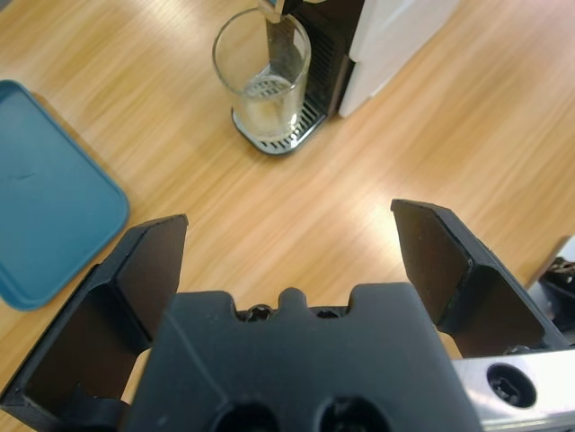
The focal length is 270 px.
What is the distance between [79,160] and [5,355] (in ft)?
0.75

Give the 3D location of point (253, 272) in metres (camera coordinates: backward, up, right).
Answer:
(-0.290, -0.042, -0.043)

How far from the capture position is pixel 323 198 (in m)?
0.30

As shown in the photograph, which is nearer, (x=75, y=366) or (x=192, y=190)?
(x=75, y=366)

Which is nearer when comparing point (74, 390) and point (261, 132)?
point (74, 390)

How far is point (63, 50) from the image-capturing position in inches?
12.05

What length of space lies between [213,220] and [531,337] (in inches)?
10.87

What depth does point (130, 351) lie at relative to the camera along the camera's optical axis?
8.4cm

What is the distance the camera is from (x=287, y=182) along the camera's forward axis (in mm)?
298

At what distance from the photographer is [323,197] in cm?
29.7

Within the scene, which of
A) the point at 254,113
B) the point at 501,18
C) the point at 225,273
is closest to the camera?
the point at 254,113

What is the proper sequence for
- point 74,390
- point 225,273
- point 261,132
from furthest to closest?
point 225,273
point 261,132
point 74,390

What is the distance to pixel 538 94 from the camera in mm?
309

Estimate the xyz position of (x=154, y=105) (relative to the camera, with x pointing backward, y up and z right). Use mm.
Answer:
(-303, 145, -157)

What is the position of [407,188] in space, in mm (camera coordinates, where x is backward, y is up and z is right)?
(-299, 50, 128)

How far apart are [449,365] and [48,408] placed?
0.263 ft

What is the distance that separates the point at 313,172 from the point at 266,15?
0.507 feet

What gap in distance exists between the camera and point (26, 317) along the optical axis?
283mm

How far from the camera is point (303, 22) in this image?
19.7cm

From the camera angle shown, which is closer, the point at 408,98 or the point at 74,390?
the point at 74,390

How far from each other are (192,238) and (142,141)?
12.3 centimetres

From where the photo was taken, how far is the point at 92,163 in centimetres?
29.0

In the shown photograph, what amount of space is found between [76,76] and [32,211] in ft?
0.54
